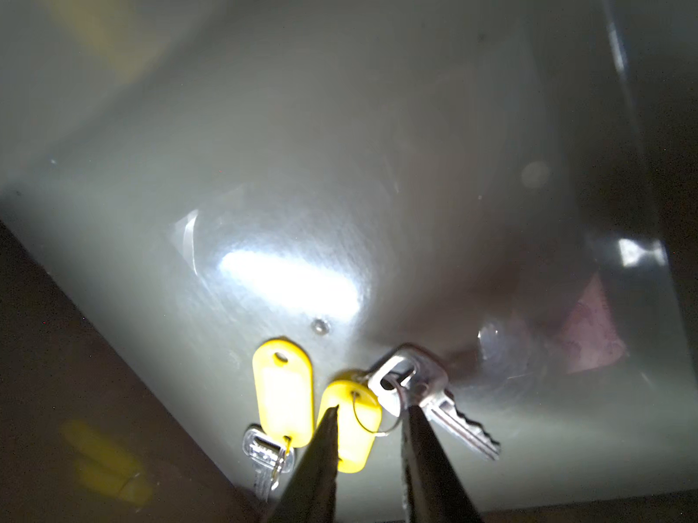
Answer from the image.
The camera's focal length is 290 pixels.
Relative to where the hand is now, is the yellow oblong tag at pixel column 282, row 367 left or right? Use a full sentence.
In the photo, the yellow oblong tag at pixel column 282, row 367 is found to the left of the gripper.

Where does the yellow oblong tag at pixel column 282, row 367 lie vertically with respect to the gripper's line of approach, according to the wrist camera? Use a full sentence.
In the gripper's frame, the yellow oblong tag at pixel column 282, row 367 sits relative to its pointing line, up or down, at 0.7 cm up.

